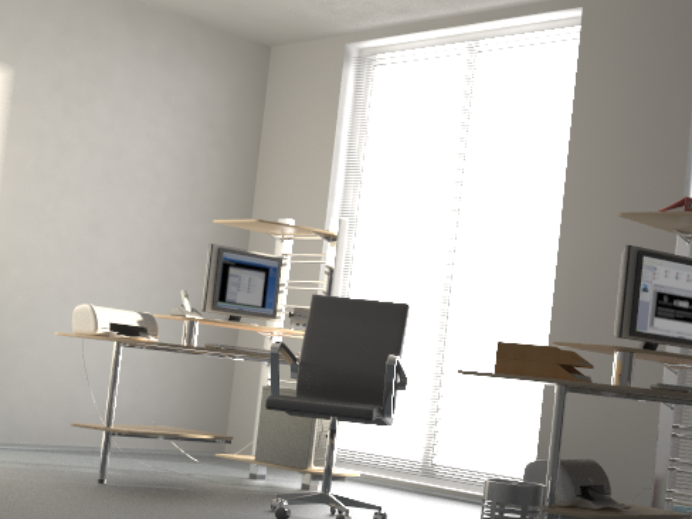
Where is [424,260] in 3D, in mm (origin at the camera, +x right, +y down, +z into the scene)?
(512, 5, 8148)

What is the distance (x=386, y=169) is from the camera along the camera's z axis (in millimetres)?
8529

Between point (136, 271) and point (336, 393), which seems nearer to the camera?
point (336, 393)

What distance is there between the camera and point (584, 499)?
14.6ft

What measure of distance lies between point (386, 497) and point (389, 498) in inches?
2.8

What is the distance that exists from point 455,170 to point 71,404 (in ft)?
9.48

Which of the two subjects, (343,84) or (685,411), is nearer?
(685,411)

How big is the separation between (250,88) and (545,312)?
3.02 metres

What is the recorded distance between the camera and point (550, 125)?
742 cm

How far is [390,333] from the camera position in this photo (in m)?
6.03

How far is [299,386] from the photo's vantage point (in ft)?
19.8

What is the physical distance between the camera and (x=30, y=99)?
801 cm

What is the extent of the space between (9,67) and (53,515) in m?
3.77

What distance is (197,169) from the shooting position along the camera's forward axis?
350 inches

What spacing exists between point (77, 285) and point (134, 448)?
118 centimetres

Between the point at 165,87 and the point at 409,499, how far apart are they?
3373mm

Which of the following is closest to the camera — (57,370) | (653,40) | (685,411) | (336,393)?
(336,393)

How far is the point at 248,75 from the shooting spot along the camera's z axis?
30.1ft

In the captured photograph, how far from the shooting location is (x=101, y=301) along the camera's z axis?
27.4 ft

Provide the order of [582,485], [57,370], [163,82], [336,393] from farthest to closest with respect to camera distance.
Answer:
[163,82]
[57,370]
[336,393]
[582,485]

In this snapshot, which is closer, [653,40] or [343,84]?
[653,40]

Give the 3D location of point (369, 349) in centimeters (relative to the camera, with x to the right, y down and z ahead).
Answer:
(11, 43, 601)

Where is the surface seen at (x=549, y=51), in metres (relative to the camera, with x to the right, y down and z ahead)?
(1.24, -1.26, 7.64)
